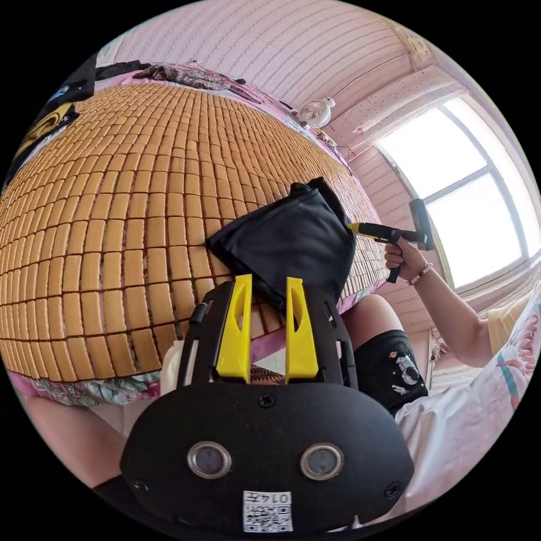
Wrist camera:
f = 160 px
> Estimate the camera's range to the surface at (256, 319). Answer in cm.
That's 20.4 centimetres.
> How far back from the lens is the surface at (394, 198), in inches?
I'd say 53.0 inches.
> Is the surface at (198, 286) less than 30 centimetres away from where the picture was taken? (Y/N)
Y
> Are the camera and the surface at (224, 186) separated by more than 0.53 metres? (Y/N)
N
